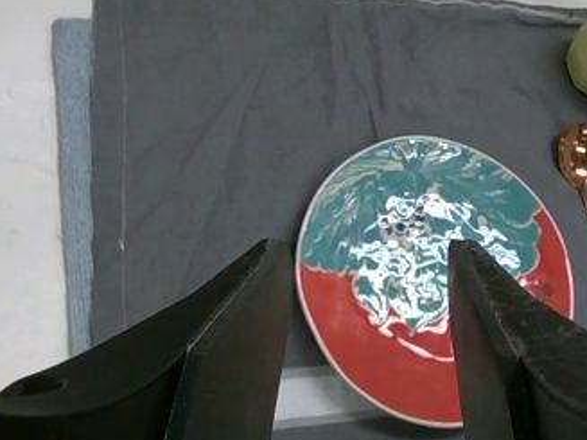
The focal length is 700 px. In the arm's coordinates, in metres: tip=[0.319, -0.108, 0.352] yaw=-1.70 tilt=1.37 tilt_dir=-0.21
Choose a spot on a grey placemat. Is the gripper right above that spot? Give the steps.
Grey placemat: at (237, 88)
Spot straight below the gripper: (203, 435)
Offset right in the image: about -0.003 m
Offset up in the image: about 0.246 m
Image right, in the arm's axes = (cos(yaw), sin(yaw)) = (cos(-1.70), sin(-1.70)) = (-0.129, -0.992)
Image up, in the arm's axes = (-sin(yaw), cos(yaw)) = (0.992, -0.129)
Move = offset right * image right + offset up * image up = -0.003 * (-0.129, -0.992) + 0.246 * (0.992, -0.129) = (0.244, -0.029) m
New position = tip + move = (0.319, -0.108) + (0.244, -0.029) = (0.563, -0.137) m
Length of the move = sqrt(0.244^2 + (-0.029)^2) = 0.246 m
Lined up (within 0.02 m)? 0.246 >= 0.02, so no
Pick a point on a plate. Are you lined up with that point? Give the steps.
Plate: at (381, 220)
Spot straight below the gripper: (203, 435)
Offset right in the image: about 0.112 m
Offset up in the image: about 0.155 m
Image right, in the arm's axes = (cos(yaw), sin(yaw)) = (cos(-1.70), sin(-1.70)) = (-0.129, -0.992)
Image up, in the arm's axes = (-sin(yaw), cos(yaw)) = (0.992, -0.129)
Move = offset right * image right + offset up * image up = 0.112 * (-0.129, -0.992) + 0.155 * (0.992, -0.129) = (0.139, -0.131) m
New position = tip + move = (0.319, -0.108) + (0.139, -0.131) = (0.458, -0.239) m
Length of the move = sqrt(0.139^2 + (-0.131)^2) = 0.191 m
Lined up (within 0.02 m)? 0.191 >= 0.02, so no
